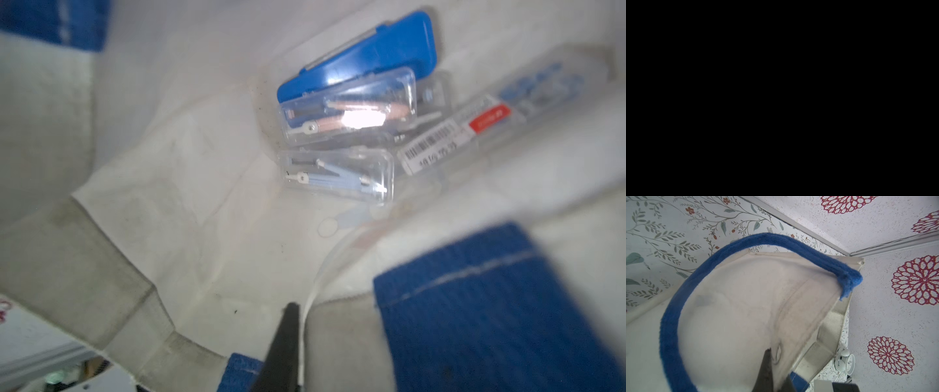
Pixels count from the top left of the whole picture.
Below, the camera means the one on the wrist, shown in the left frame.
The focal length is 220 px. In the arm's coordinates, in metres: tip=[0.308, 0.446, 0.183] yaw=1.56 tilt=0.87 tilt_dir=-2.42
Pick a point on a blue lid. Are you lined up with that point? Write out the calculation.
Blue lid: at (372, 62)
Going straight down, the gripper lands at: (312, 318)
Error right in the image: about -0.004 m
Error up in the image: about 0.165 m
Image right, in the arm's axes = (cos(yaw), sin(yaw)) = (cos(1.56), sin(1.56)) = (0.011, 1.000)
Image up, in the arm's axes = (-sin(yaw), cos(yaw)) = (-1.000, 0.011)
Move = error right * image right + error up * image up = -0.004 * (0.011, 1.000) + 0.165 * (-1.000, 0.011) = (-0.165, -0.002) m
Goal = tip + move = (0.308, 0.446) + (-0.165, -0.002) = (0.143, 0.444) m
Distance to move = sqrt((-0.165)^2 + (-0.002)^2) = 0.165 m
Lined up (within 0.02 m)? 0.165 >= 0.02, so no
